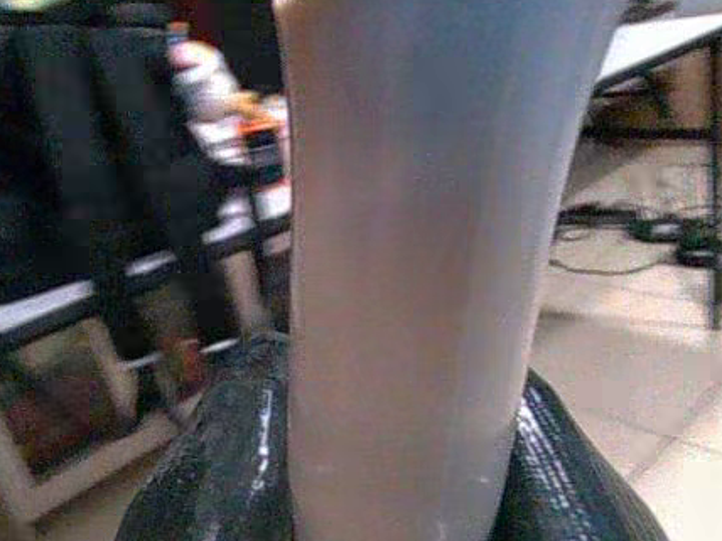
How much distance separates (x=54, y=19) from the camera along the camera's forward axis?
57.6cm

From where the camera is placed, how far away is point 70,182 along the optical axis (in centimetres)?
57.6

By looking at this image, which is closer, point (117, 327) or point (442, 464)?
point (442, 464)

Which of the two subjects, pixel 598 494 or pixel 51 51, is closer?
pixel 598 494

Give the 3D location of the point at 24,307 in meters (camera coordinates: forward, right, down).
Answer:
(0.634, -0.320, 0.035)

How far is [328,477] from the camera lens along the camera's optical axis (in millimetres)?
60

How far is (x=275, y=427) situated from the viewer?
0.065 meters

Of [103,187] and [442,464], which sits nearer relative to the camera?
[442,464]

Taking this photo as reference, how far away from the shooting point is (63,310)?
0.630 m

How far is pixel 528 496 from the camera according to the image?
0.061 meters

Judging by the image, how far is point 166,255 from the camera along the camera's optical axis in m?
0.645

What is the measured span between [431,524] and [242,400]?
0.021 meters

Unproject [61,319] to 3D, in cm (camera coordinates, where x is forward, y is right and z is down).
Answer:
(63.3, -28.4, 4.6)

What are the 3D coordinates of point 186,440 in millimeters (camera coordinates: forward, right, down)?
(67, -17, 17)

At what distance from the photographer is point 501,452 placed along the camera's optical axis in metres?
0.060

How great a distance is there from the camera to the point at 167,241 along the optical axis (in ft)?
2.083

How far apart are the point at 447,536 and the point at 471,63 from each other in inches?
1.58

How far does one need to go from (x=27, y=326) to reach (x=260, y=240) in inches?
10.25

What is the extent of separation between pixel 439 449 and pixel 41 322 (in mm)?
642

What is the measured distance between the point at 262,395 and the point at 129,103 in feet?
1.943

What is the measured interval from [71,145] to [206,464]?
1.886 ft
